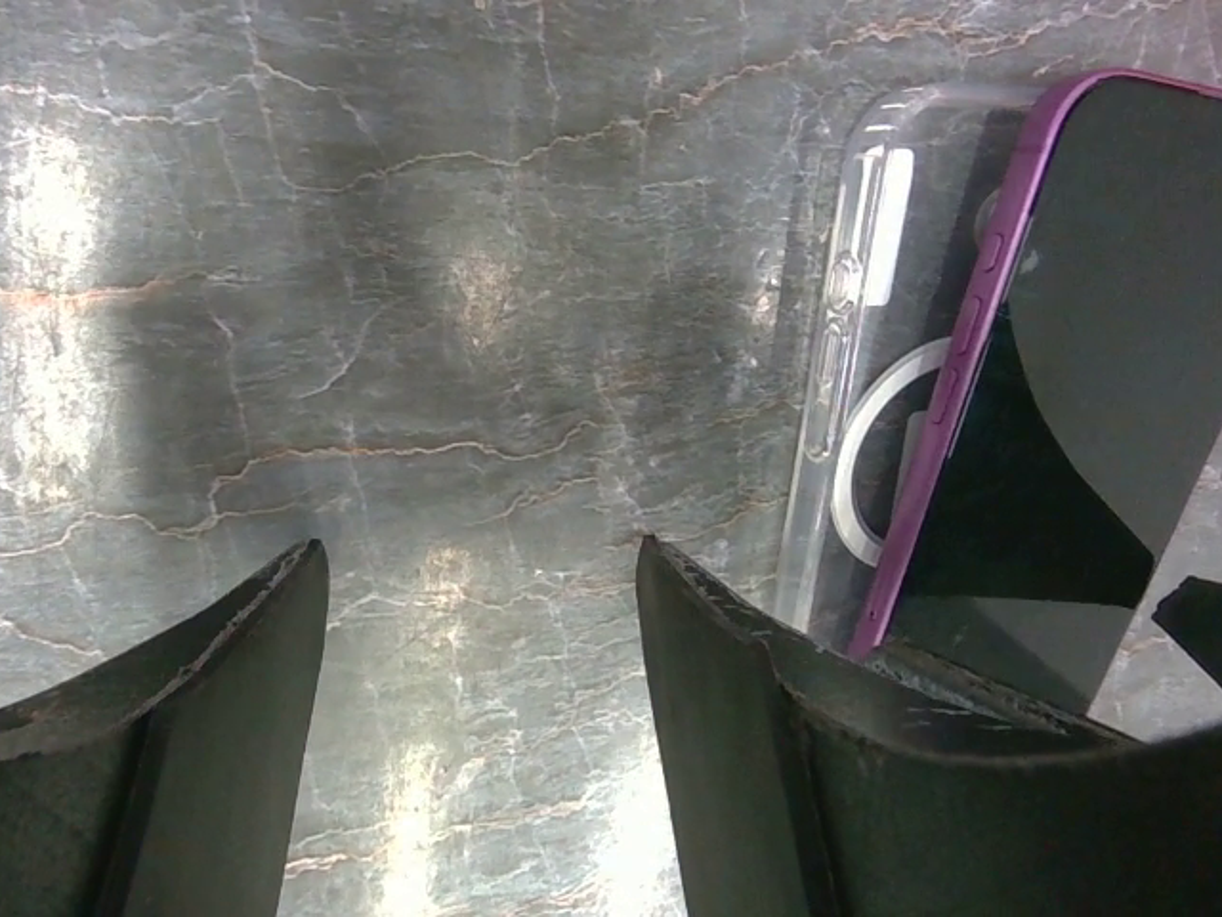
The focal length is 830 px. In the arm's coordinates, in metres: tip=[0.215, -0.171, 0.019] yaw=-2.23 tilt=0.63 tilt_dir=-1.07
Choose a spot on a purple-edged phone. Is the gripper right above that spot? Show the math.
Purple-edged phone: pixel (1129, 285)
Where the gripper would land: (464, 537)
Error right in the image ≈ 0.139 m
Error up in the image ≈ 0.046 m
Image right, in the arm's axes = (cos(yaw), sin(yaw)) = (cos(-2.23), sin(-2.23)) = (-0.612, -0.790)
Image up, in the arm's axes = (-sin(yaw), cos(yaw)) = (0.790, -0.612)
Move = error right × image right + error up × image up = 0.139 × (-0.612, -0.790) + 0.046 × (0.790, -0.612) = (-0.049, -0.138) m
New position = tip + move = (0.215, -0.171) + (-0.049, -0.138) = (0.166, -0.309) m
Length of the move = √((-0.049)² + (-0.138)²) = 0.146 m
Lined up (within 0.02 m)? 0.146 ≥ 0.02, so no
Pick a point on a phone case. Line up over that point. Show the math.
Phone case: pixel (932, 142)
Where the gripper would land: (464, 537)
Error right in the image ≈ 0.095 m
Error up in the image ≈ 0.073 m
Image right, in the arm's axes = (cos(yaw), sin(yaw)) = (cos(-2.23), sin(-2.23)) = (-0.612, -0.790)
Image up, in the arm's axes = (-sin(yaw), cos(yaw)) = (0.790, -0.612)
Move = error right × image right + error up × image up = 0.095 × (-0.612, -0.790) + 0.073 × (0.790, -0.612) = (0.000, -0.120) m
New position = tip + move = (0.215, -0.171) + (0.000, -0.120) = (0.215, -0.291) m
Length of the move = √(0.000² + (-0.120)²) = 0.120 m
Lined up already (within 0.02 m)? 0.120 ≥ 0.02, so no
